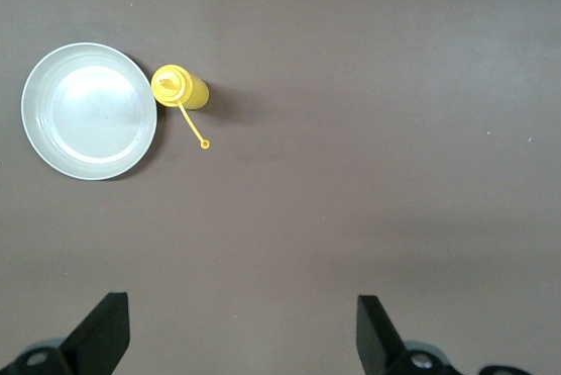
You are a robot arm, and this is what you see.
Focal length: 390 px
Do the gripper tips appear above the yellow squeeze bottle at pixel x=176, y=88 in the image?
No.
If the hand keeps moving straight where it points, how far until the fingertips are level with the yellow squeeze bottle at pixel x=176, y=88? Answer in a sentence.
Measured along the approach axis, the fingertips are short of the yellow squeeze bottle at pixel x=176, y=88 by 29.3 cm.
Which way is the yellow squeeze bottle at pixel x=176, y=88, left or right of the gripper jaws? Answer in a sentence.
To grasp the yellow squeeze bottle at pixel x=176, y=88, the jaws have to slide left.
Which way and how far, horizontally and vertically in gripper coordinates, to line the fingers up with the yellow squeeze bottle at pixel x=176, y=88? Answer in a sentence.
To line the gripper up with the yellow squeeze bottle at pixel x=176, y=88 in its own frame, it should move 9.5 cm to the left and 10.9 cm up.
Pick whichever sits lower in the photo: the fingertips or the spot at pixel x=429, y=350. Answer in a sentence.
The spot at pixel x=429, y=350 is lower in the photo.
